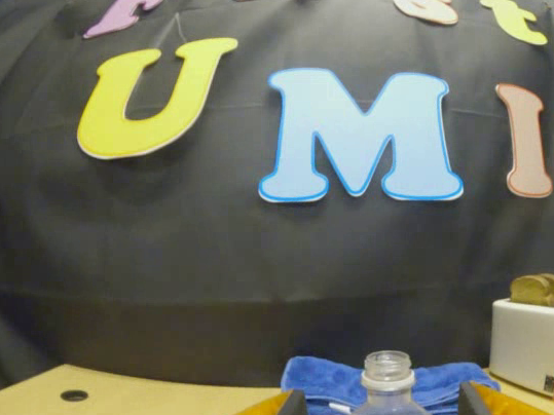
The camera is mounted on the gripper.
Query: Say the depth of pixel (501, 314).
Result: The depth of pixel (501, 314) is 0.448 m.
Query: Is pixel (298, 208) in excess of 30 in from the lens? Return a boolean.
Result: false
